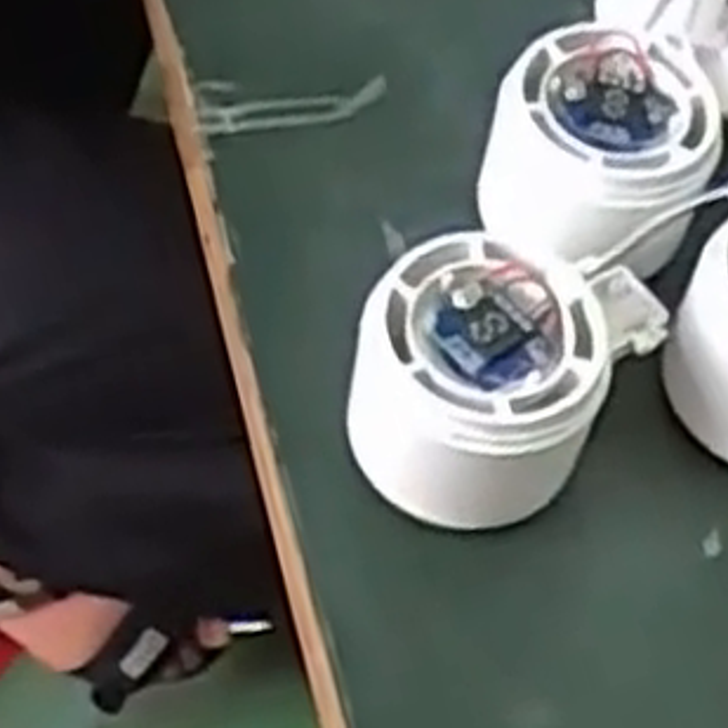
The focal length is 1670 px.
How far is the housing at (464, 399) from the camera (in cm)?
41.7
